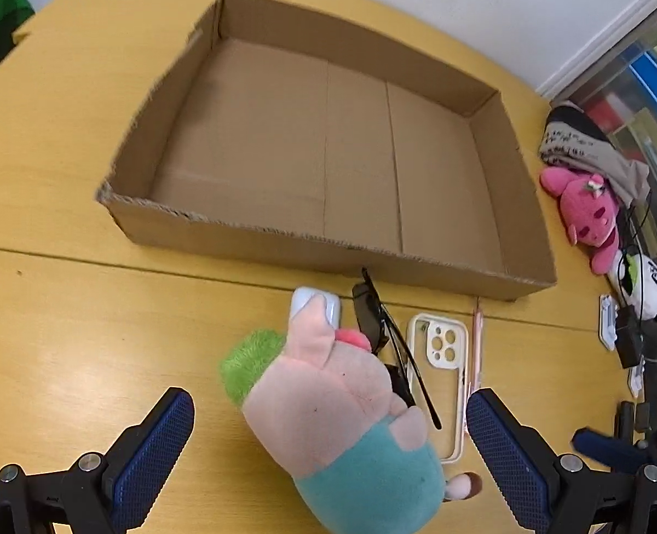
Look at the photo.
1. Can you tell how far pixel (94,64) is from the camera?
About 27.7cm.
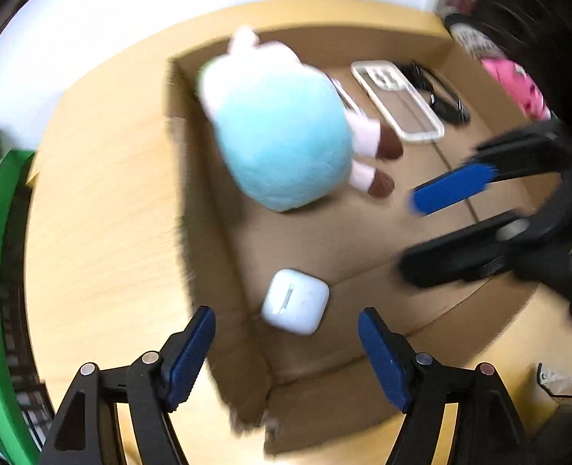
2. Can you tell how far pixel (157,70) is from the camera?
About 29.6cm.
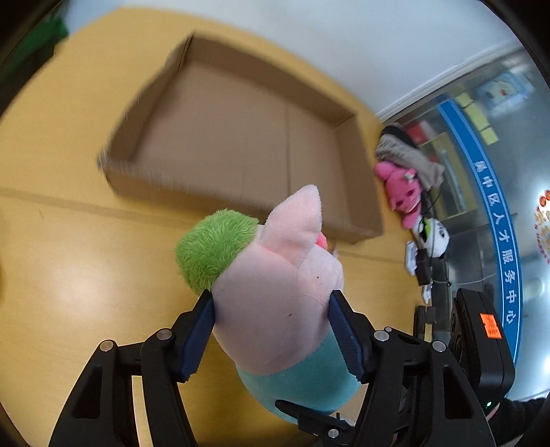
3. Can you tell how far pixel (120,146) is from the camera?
About 16.7cm.
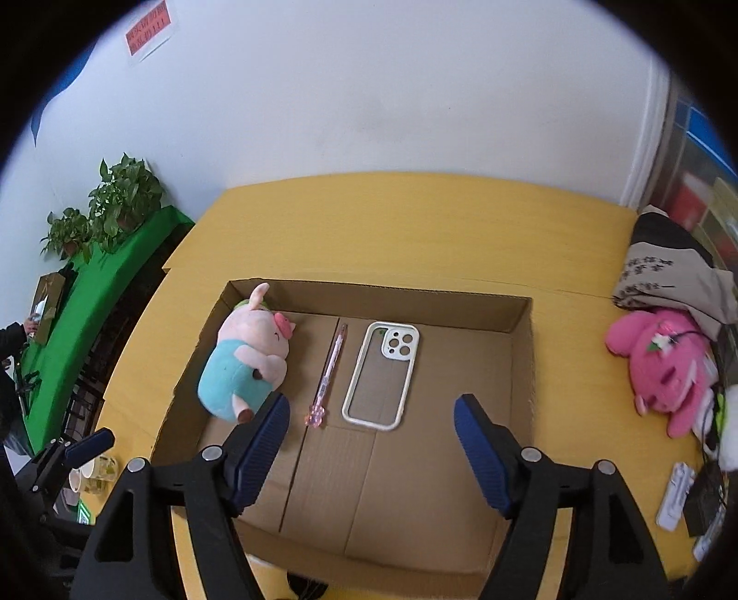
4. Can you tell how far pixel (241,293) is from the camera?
About 40.3cm.
